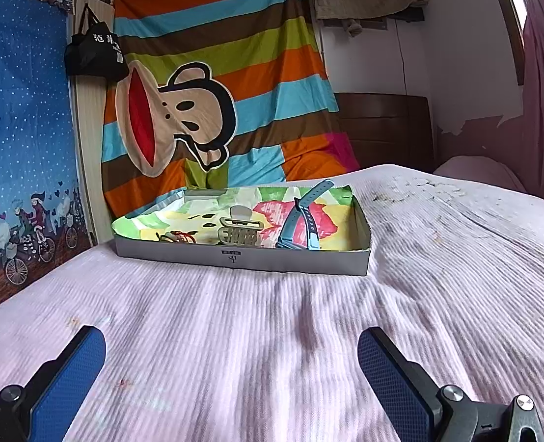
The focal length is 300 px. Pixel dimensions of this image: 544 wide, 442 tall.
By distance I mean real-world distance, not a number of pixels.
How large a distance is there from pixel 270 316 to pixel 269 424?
0.406 ft

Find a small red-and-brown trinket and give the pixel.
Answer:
(178, 238)

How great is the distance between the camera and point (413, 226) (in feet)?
1.37

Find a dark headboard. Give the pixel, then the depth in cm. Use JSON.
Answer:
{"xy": [384, 127], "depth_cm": 168.7}

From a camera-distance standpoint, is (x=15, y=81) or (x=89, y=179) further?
(x=89, y=179)

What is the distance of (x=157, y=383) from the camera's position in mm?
177

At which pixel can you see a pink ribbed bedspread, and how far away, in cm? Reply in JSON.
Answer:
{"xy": [286, 343], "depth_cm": 23.8}

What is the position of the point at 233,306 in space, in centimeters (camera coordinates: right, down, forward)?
(-3.7, 8.4, 28.8)

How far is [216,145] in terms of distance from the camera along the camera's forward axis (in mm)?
1536

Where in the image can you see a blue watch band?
(306,221)

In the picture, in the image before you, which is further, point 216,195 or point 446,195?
point 216,195

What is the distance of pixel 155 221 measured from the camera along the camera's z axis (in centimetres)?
49.3

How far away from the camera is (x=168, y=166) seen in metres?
1.37

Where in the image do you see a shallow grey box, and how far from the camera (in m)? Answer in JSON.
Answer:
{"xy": [237, 258], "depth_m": 0.353}

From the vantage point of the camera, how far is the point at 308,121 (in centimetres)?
155.5

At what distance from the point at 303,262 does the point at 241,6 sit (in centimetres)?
182.7

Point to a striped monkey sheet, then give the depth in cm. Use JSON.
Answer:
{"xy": [217, 98], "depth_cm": 158.1}

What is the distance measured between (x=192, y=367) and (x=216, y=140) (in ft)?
4.83

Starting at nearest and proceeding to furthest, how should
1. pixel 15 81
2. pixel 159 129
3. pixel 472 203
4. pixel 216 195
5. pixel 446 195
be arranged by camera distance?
pixel 472 203, pixel 446 195, pixel 216 195, pixel 15 81, pixel 159 129

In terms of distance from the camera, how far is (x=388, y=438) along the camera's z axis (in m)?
0.14

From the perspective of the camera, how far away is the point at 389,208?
490 mm

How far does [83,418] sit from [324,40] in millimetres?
2029

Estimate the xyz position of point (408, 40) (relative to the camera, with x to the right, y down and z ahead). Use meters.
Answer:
(0.934, -1.189, 1.583)
